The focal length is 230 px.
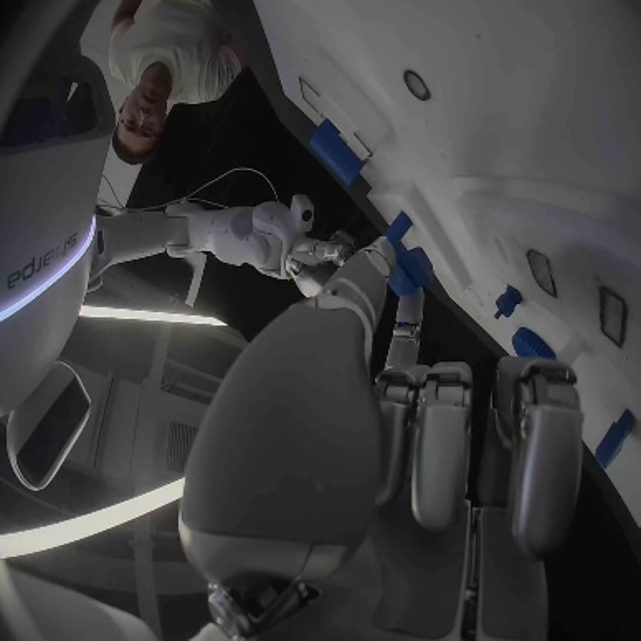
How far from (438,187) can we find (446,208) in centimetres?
1.9

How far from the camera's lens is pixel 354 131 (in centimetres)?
13.0

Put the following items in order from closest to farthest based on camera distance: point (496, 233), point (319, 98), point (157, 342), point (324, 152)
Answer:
point (496, 233) < point (319, 98) < point (324, 152) < point (157, 342)

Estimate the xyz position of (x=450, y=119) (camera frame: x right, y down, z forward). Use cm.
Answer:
(4.6, -6.3, 6.3)

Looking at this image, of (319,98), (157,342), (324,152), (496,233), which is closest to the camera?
(496,233)

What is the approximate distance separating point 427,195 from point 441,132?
3.62 inches

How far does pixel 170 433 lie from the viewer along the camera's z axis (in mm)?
1881

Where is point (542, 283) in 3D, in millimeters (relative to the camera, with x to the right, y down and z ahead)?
(102, -17, 70)

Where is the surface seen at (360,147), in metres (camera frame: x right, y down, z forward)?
(0.026, -0.099, 0.141)

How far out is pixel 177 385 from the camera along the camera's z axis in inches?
83.51

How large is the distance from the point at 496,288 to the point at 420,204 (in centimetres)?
8.6

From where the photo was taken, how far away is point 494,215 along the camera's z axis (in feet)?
0.262

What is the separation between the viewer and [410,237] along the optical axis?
246 millimetres

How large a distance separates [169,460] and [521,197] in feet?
8.452

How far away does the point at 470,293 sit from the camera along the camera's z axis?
221 millimetres

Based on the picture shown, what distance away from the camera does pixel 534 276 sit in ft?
0.245

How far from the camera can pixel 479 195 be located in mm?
92

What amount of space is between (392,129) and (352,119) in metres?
0.027

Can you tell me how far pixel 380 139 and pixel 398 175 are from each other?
59 mm

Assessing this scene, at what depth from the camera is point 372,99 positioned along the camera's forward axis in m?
0.115

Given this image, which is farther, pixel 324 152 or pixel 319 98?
pixel 324 152
